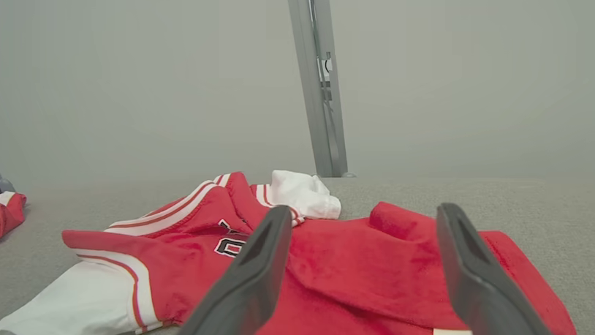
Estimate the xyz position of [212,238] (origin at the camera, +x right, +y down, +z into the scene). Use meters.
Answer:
(-0.081, 0.069, 0.365)

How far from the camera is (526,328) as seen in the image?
5.8cm

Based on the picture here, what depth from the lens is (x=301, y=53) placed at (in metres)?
0.731

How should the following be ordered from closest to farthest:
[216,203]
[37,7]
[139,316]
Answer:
[139,316]
[216,203]
[37,7]

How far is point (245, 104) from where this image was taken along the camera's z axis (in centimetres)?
81.4

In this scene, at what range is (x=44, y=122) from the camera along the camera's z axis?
3.348 feet

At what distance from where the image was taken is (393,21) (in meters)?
0.651

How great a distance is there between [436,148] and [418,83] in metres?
0.139

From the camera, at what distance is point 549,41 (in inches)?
22.17

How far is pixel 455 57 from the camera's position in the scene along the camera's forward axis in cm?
63.3

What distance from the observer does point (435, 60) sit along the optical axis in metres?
0.649

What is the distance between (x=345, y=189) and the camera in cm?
45.5

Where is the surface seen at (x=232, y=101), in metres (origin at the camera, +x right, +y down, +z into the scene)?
(-0.138, -0.142, 0.821)

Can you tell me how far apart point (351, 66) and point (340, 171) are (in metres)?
0.235

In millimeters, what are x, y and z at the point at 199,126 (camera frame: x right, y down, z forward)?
(-219, -93, 876)

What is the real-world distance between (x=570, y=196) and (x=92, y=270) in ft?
1.582

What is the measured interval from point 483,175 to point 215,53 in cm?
60.6

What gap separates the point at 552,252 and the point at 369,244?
0.163m

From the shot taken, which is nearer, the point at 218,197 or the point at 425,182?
the point at 218,197

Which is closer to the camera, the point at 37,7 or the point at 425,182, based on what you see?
the point at 425,182

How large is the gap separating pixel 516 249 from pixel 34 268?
450mm

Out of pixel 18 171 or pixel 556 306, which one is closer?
pixel 556 306

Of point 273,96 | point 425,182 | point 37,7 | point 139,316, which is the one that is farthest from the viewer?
point 37,7
